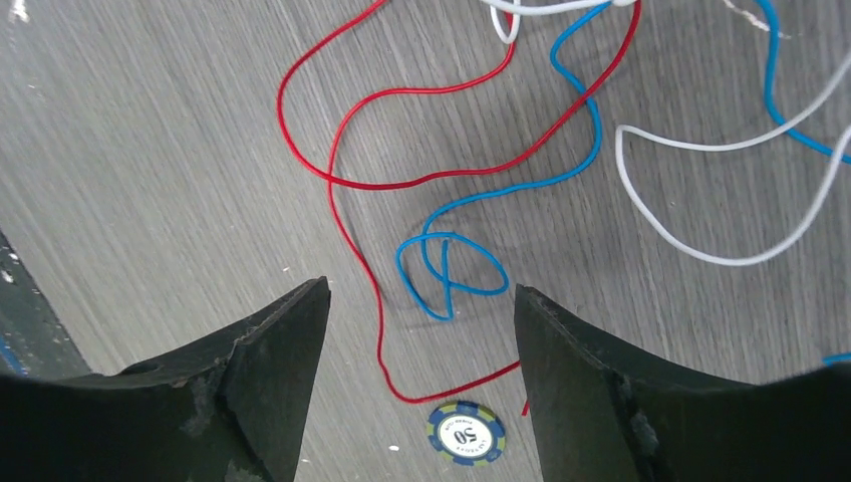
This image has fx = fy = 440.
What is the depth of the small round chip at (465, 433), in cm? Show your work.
Real span ≈ 4.0 cm
Endpoints: (428, 433), (505, 433)
Apparent span = 505 - 428 = 77 px
Depth = focal length * real span / apparent span = 440 * 4.0 / 77 = 22.9 cm
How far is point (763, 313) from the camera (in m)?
0.164
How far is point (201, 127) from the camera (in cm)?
19.4
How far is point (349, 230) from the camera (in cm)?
19.5
